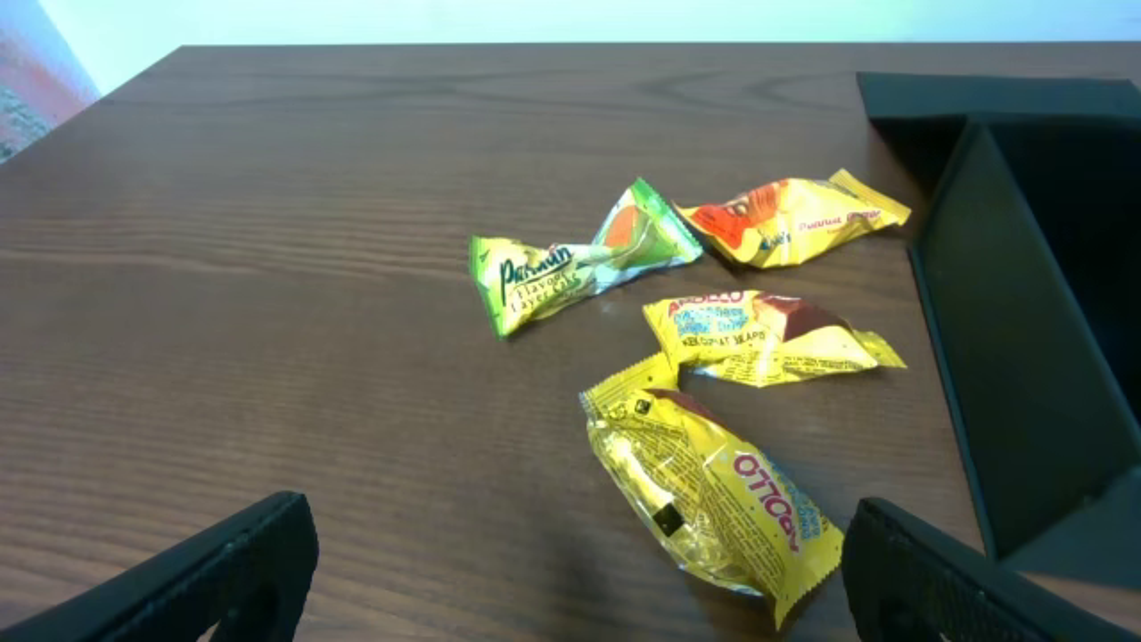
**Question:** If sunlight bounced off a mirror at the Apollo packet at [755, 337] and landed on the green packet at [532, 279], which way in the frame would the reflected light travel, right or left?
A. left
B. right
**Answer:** A.

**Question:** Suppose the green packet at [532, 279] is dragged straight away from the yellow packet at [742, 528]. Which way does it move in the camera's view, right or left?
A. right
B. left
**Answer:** B.

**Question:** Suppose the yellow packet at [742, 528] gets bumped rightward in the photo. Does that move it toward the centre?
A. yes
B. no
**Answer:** B.

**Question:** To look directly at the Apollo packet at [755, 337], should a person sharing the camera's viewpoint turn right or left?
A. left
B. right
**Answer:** B.

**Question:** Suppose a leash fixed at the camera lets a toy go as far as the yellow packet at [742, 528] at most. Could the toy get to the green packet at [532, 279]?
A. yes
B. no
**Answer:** B.

